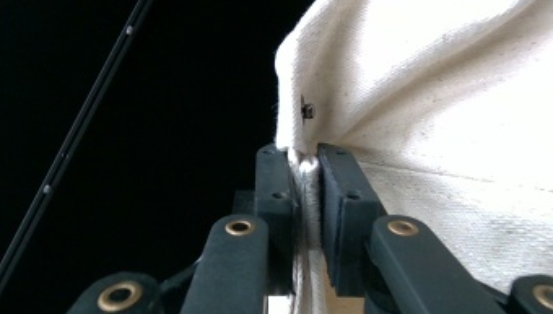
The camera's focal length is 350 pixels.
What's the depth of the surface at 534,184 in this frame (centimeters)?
14.7 centimeters
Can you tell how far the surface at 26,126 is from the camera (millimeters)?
914 millimeters
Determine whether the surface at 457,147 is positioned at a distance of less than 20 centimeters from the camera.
Yep
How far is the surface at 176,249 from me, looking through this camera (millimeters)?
1127 millimeters
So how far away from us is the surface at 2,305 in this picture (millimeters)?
943 millimeters
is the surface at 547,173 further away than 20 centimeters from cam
Nope
